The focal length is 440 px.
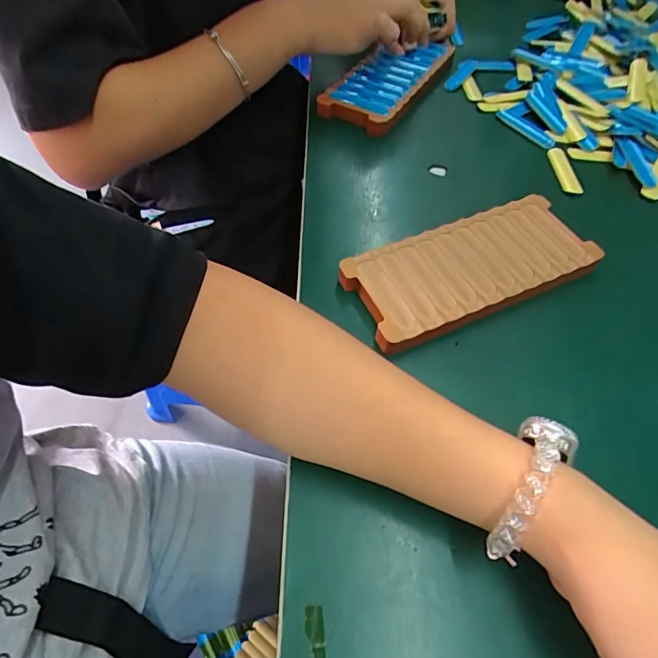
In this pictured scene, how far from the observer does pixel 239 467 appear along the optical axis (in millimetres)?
469

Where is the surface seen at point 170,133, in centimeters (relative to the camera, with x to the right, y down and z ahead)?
(-14.0, -17.3, 38.9)

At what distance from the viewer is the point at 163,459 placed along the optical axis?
444 mm

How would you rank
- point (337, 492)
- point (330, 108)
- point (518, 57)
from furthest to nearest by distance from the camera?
1. point (518, 57)
2. point (330, 108)
3. point (337, 492)

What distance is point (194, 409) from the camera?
3.243ft

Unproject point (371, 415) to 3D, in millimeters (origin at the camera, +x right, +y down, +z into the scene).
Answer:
(19, 39, 198)

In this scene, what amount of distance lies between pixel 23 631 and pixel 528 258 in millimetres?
402

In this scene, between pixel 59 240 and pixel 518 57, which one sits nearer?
pixel 59 240

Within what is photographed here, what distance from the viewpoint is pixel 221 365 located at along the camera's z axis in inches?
8.43

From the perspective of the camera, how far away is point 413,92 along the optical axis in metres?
0.441

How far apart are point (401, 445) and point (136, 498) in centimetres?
29.5

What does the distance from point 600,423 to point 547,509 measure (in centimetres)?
13.1

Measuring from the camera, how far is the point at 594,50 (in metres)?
0.508

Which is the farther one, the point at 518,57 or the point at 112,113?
the point at 518,57

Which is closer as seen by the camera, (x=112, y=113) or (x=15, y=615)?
(x=15, y=615)

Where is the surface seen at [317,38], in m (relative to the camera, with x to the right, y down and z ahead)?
(-0.011, -0.288, 0.436)

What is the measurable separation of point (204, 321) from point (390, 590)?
0.156 m

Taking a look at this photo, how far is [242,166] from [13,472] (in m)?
0.387

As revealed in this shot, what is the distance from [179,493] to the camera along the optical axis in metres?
0.414

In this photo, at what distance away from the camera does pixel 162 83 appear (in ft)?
1.204

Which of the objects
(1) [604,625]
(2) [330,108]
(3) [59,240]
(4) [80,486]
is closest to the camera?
(1) [604,625]

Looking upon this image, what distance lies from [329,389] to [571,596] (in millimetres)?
123

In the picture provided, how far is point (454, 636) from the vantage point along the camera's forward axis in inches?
7.79
